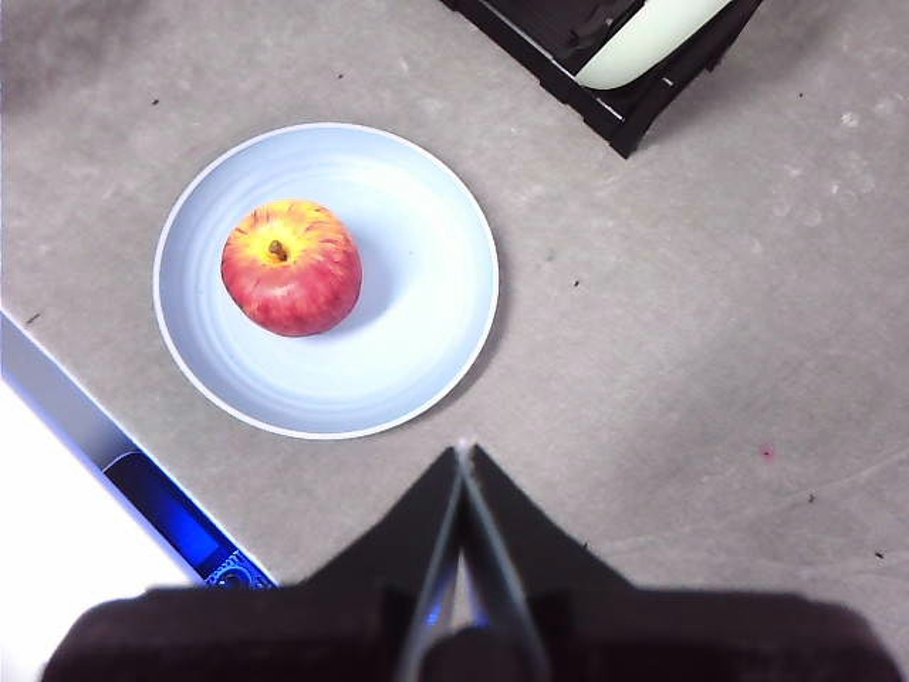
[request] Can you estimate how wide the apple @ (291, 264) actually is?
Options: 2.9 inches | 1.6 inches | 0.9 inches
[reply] 2.9 inches
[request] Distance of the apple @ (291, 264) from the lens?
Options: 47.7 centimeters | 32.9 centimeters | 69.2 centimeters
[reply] 32.9 centimeters
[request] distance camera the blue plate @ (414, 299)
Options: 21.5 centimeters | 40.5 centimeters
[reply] 40.5 centimeters
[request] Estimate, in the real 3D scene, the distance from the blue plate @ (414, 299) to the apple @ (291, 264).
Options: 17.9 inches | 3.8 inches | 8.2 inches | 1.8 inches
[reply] 3.8 inches
